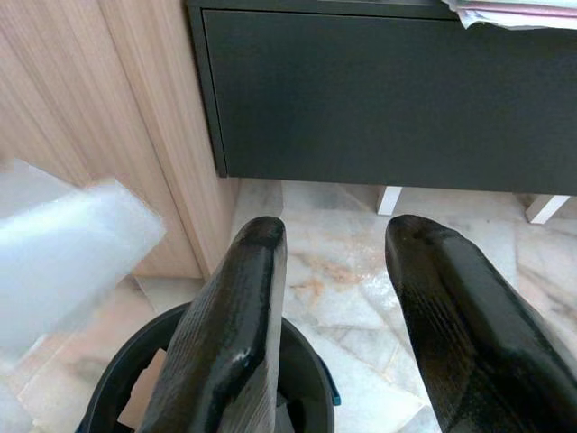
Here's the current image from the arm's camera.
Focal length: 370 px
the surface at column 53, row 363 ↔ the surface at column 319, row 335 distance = 50.8cm
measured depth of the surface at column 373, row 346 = 72.5cm
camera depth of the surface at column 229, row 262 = 7.0cm
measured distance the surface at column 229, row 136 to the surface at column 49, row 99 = 29.1cm
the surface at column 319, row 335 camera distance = 73.8cm
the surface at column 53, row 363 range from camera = 68.8cm
